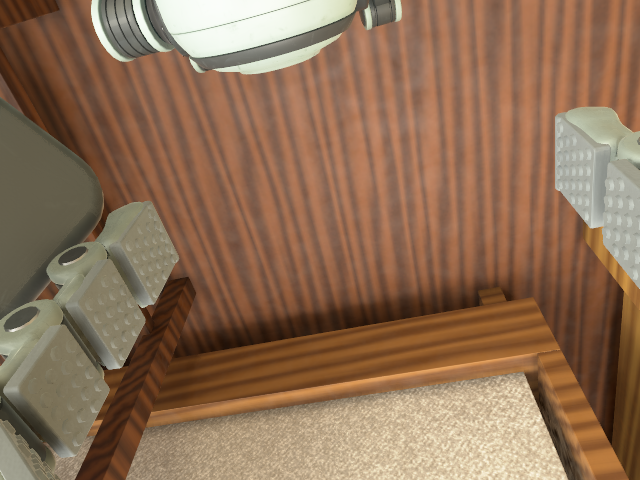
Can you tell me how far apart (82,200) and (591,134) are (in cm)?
13.9

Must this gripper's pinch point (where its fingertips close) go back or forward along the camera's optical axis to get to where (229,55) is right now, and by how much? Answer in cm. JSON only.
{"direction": "forward", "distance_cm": 45.7}

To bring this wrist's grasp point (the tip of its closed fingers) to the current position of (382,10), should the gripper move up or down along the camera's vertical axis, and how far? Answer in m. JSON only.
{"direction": "up", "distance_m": 0.367}

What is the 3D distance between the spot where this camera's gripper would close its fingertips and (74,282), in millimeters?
77

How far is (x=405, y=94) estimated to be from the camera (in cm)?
110.0

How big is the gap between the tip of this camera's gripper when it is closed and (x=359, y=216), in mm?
1121

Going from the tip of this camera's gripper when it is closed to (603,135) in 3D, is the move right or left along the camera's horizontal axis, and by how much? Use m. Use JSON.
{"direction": "right", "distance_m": 0.057}

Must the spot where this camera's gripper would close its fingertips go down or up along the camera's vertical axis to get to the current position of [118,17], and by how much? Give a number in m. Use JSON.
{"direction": "up", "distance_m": 0.276}

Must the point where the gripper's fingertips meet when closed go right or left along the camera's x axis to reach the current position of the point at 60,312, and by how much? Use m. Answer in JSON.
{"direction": "left", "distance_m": 0.067}

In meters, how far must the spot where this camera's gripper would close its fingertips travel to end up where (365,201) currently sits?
1.10

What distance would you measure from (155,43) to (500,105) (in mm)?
755

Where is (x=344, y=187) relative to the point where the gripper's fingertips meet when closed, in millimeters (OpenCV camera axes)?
(51, -114, 1075)

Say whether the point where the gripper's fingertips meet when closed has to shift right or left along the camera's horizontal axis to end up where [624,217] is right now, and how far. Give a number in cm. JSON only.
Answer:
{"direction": "right", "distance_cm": 5.4}

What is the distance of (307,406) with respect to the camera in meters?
1.19

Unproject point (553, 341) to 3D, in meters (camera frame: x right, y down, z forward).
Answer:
(0.512, 0.222, 1.104)

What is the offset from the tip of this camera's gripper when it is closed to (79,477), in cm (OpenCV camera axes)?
(-43.4, 43.5, 74.4)

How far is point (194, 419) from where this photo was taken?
4.067 ft

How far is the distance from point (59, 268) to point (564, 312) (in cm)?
149.9

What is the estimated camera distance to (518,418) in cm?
102.6

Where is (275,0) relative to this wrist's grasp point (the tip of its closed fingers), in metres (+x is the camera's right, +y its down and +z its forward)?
(-0.058, -0.252, 0.411)
